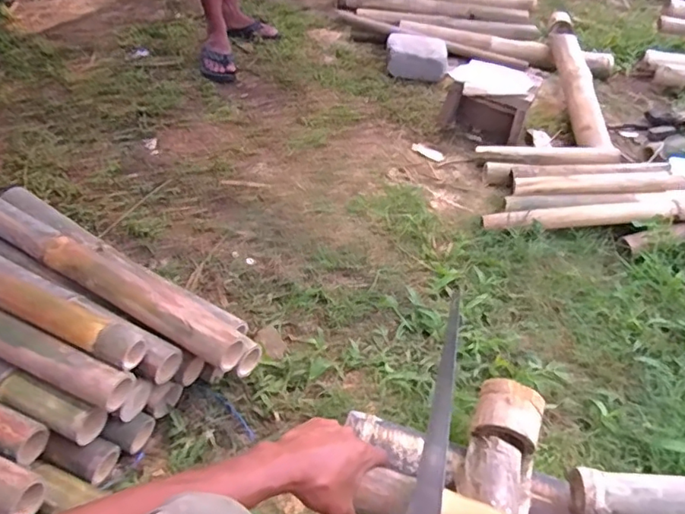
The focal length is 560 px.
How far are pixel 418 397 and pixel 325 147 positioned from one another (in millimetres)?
856

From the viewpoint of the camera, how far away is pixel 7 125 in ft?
4.82

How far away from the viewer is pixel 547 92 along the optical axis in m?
2.00

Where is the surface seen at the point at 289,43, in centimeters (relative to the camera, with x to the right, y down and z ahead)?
(-20.1, -82.4, 214.2)

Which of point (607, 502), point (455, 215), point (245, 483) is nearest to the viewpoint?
point (245, 483)

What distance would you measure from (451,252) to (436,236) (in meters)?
0.06

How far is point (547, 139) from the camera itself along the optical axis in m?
1.71

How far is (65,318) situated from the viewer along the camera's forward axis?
0.83 metres

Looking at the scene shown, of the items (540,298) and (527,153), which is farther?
(527,153)

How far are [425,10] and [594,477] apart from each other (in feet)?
6.27

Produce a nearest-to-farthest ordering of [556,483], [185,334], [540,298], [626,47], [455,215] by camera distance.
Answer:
[556,483]
[185,334]
[540,298]
[455,215]
[626,47]

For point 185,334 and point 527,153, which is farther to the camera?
point 527,153

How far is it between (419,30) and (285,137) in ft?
2.67

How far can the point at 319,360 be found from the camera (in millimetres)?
1035

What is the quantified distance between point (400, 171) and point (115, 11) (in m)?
1.42

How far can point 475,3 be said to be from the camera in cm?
212.6

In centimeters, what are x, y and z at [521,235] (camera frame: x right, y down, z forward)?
(42.4, -5.2, 130.0)

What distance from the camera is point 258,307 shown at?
1.12 metres

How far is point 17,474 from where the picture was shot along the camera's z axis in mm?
728

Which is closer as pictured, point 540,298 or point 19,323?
point 19,323

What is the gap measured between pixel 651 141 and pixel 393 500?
1590mm

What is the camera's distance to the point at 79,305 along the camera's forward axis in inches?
33.60

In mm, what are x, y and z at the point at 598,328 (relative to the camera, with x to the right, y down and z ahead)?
(524, 145, 1120)
